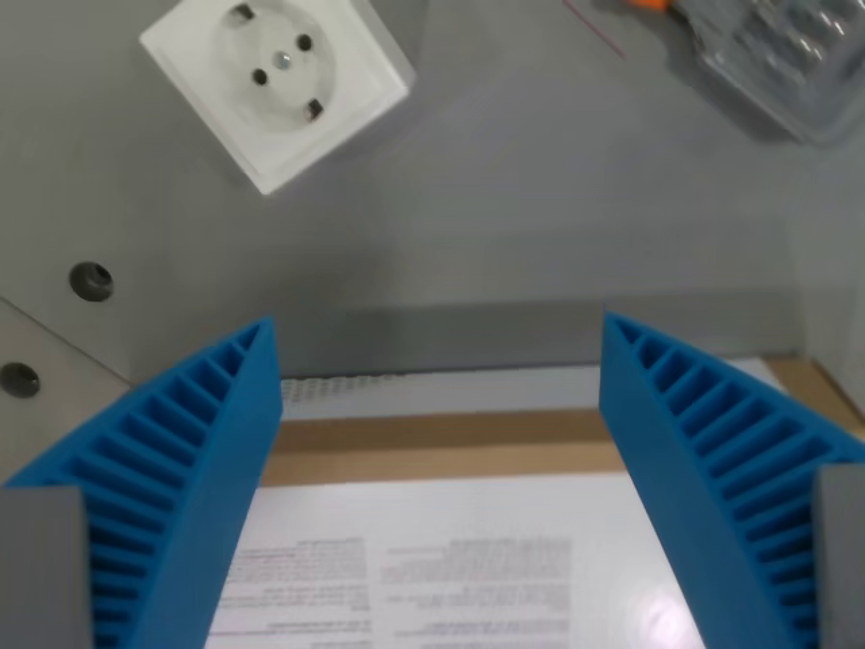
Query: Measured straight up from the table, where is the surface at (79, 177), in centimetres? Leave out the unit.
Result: 0.0
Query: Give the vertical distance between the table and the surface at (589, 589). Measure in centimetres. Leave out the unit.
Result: 6.2
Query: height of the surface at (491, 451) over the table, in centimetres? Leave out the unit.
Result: 6.0
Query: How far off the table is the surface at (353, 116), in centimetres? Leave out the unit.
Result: 4.8
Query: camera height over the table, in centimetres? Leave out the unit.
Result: 31.4
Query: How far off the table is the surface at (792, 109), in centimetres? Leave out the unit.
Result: 2.0
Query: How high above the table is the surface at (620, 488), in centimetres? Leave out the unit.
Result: 6.1
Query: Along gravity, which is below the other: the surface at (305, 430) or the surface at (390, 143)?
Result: surface at (390, 143)
